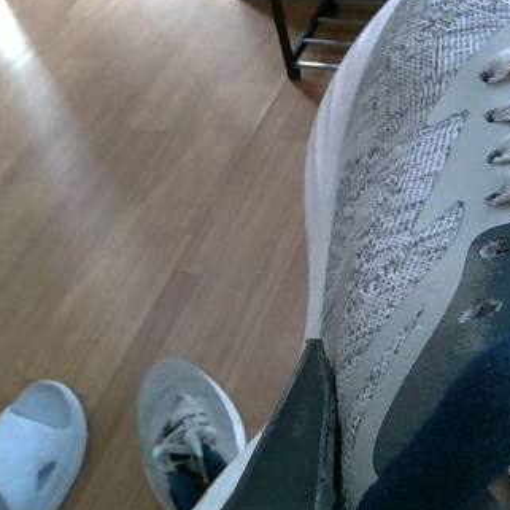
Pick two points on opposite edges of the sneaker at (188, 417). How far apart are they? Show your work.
Real span: about 11.0 cm
Endpoints: (144, 471), (217, 384)
Span in the image = sqrt((217 - 144)^2 + (471 - 384)^2) = 114 px
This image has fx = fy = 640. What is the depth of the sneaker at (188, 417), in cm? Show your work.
Distance from the camera = focal length * real span / span in the image = 640 * 11.0 / 114 = 61.8 cm
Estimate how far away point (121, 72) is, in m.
1.15
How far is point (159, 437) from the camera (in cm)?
64.0
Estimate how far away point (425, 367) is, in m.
0.07
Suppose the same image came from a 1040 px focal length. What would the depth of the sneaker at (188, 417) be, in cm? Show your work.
Distance from the camera = focal length * real span / span in the image = 1040 * 11.0 / 114 = 100.4 cm
